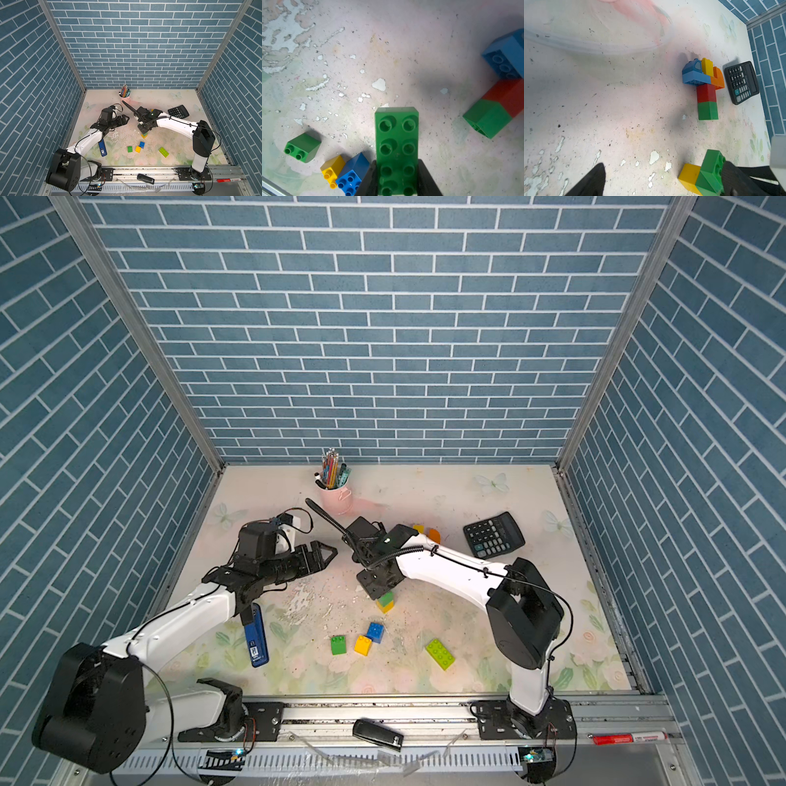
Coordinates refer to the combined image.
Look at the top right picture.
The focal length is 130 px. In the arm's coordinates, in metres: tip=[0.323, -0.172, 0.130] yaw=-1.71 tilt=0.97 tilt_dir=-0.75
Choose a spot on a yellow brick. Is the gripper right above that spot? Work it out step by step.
Yellow brick: at (688, 176)
Where the gripper would land: (607, 147)
Gap right in the picture ≈ 0.133 m
Gap up in the picture ≈ -0.053 m
Picture right, in the arm's axes = (cos(yaw), sin(yaw)) = (cos(-1.71), sin(-1.71)) = (-0.139, -0.990)
Picture up, in the arm's axes = (-sin(yaw), cos(yaw)) = (0.990, -0.139)
Move = gap right * picture right + gap up * picture up = 0.133 * (-0.139, -0.990) + (-0.053) * (0.990, -0.139) = (-0.071, -0.124) m
Goal = tip + move = (0.323, -0.172) + (-0.071, -0.124) = (0.252, -0.296) m
Length of the move = sqrt((-0.071)^2 + (-0.124)^2) = 0.143 m
Lined up (within 0.02 m)? 0.143 >= 0.02, so no
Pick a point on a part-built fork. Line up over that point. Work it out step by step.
Part-built fork: at (707, 91)
Where the gripper would land: (607, 147)
Gap right in the picture ≈ 0.199 m
Gap up in the picture ≈ 0.095 m
Picture right, in the arm's axes = (cos(yaw), sin(yaw)) = (cos(-1.71), sin(-1.71)) = (-0.139, -0.990)
Picture up, in the arm's axes = (-sin(yaw), cos(yaw)) = (0.990, -0.139)
Move = gap right * picture right + gap up * picture up = 0.199 * (-0.139, -0.990) + 0.095 * (0.990, -0.139) = (0.066, -0.210) m
Goal = tip + move = (0.323, -0.172) + (0.066, -0.210) = (0.389, -0.382) m
Length of the move = sqrt(0.066^2 + (-0.210)^2) = 0.220 m
Lined up already (within 0.02 m)? 0.220 >= 0.02, so no
